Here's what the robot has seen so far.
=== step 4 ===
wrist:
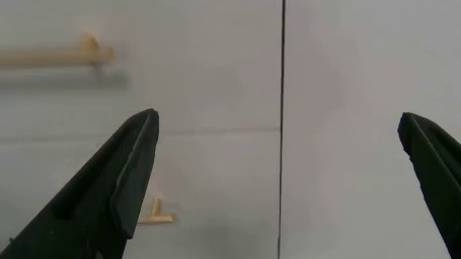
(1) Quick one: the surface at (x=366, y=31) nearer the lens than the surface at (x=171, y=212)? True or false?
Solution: true
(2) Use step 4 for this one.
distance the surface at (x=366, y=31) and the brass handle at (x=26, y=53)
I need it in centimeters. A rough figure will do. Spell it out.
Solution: twenty-nine centimetres
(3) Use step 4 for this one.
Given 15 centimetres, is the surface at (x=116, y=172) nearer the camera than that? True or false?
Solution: true
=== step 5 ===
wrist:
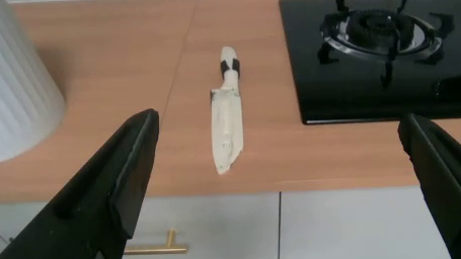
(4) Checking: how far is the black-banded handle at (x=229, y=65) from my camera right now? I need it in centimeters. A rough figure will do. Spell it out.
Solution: fifty-one centimetres
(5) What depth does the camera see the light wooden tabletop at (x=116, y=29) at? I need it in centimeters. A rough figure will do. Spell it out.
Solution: sixty-six centimetres
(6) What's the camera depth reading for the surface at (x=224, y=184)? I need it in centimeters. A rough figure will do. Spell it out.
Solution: thirty-eight centimetres
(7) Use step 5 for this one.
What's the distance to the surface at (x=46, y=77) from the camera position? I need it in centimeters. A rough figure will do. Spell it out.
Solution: forty-six centimetres
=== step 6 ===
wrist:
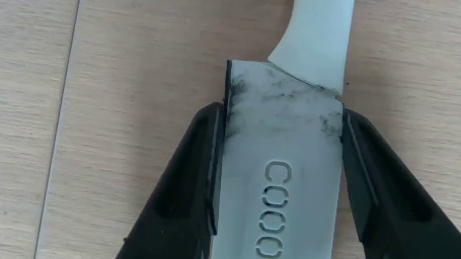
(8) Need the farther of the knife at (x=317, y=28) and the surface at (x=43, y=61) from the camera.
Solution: the surface at (x=43, y=61)
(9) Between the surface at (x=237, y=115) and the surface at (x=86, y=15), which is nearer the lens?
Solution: the surface at (x=237, y=115)
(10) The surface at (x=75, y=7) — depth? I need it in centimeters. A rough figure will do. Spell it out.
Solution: fourteen centimetres
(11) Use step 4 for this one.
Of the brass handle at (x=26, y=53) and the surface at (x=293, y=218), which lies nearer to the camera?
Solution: the brass handle at (x=26, y=53)
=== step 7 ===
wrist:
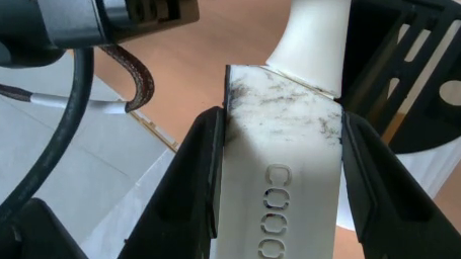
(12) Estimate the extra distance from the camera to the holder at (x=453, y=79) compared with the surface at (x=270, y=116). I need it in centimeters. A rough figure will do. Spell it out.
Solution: eight centimetres
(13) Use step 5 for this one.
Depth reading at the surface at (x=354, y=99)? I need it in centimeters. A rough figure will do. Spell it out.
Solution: forty-five centimetres
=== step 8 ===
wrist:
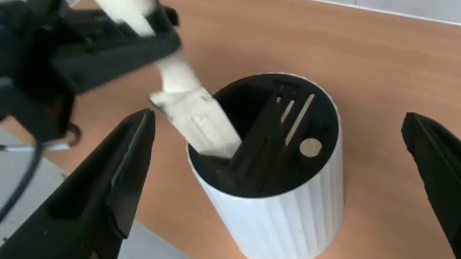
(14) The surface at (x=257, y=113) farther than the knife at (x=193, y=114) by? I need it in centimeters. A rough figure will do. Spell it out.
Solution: six centimetres
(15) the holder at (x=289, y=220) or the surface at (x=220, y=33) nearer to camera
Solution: the holder at (x=289, y=220)
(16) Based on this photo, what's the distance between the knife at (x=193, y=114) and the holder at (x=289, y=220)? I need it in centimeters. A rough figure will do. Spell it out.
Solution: thirteen centimetres
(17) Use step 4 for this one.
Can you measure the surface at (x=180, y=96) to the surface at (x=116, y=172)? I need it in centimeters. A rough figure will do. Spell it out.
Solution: twenty-four centimetres
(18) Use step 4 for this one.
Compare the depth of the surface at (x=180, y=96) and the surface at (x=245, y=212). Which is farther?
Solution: the surface at (x=245, y=212)
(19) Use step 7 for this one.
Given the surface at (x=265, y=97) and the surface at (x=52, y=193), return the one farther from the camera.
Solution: the surface at (x=52, y=193)
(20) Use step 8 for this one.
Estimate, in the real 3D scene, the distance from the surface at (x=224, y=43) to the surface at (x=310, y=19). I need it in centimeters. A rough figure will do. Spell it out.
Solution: twenty centimetres
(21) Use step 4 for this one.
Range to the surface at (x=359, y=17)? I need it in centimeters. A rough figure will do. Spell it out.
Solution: twenty-seven centimetres
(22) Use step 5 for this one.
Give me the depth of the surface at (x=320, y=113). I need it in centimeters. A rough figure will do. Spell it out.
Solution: forty-four centimetres
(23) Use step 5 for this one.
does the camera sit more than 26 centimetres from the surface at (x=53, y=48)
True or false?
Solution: true
